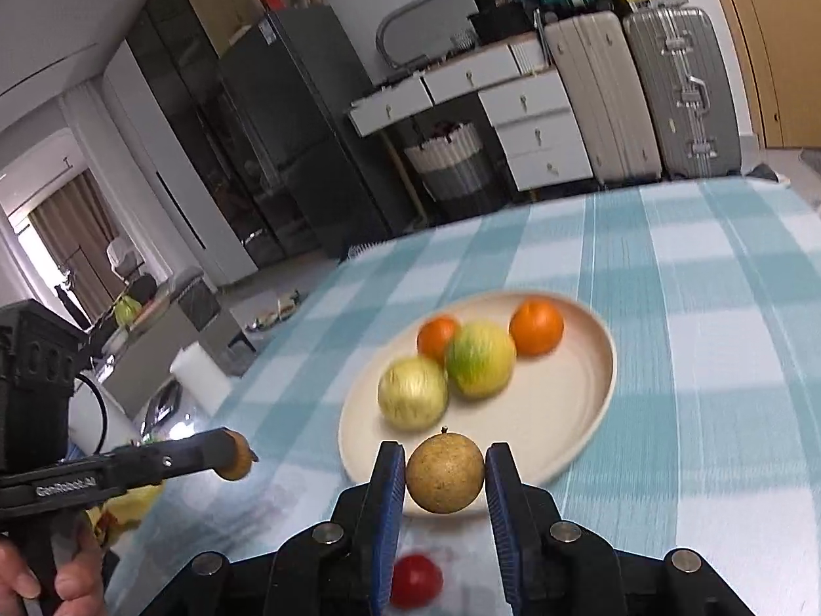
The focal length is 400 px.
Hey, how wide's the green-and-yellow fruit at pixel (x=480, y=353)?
44 mm.
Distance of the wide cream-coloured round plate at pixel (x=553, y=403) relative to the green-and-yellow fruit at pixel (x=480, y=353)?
55 mm.
